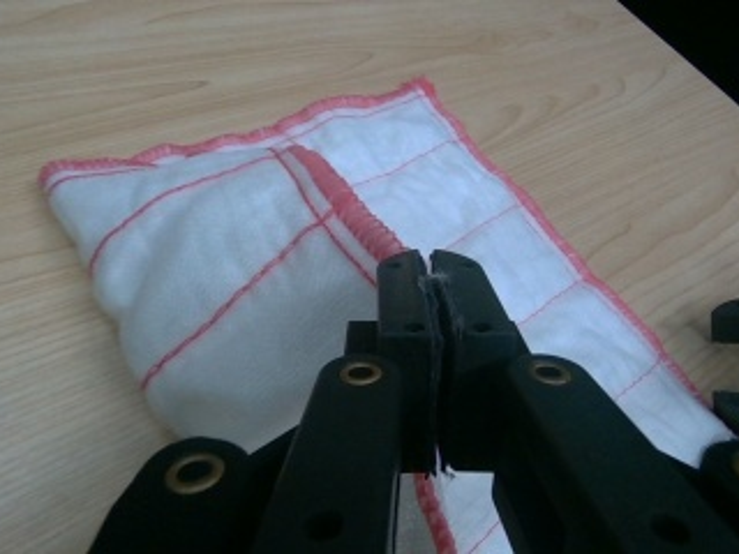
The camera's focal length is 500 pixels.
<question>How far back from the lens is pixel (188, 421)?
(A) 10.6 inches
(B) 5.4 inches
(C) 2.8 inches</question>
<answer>(B) 5.4 inches</answer>
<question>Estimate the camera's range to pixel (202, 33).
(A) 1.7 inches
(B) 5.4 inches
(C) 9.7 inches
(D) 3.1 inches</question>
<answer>(C) 9.7 inches</answer>
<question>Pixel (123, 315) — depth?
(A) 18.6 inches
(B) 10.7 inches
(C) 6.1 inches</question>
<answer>(C) 6.1 inches</answer>
